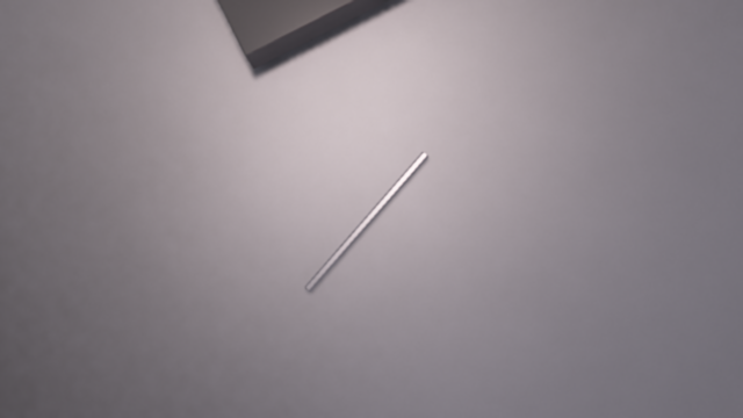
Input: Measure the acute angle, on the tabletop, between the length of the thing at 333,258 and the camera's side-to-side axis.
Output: 49 degrees
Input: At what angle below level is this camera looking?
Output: 81 degrees
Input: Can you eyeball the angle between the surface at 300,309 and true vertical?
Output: 90 degrees
